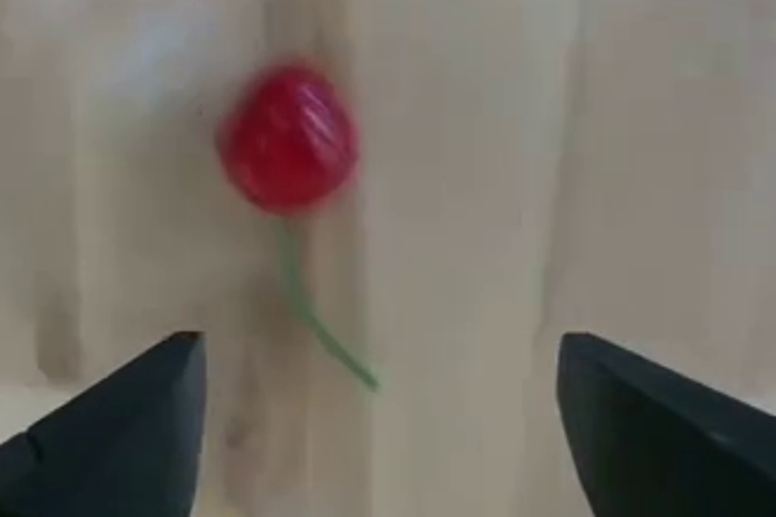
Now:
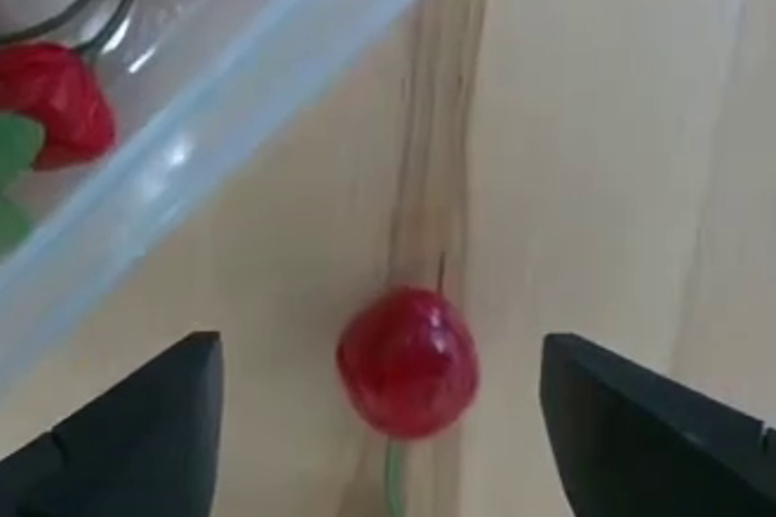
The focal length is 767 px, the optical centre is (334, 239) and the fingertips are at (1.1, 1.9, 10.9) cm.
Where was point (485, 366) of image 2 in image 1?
[368, 133]
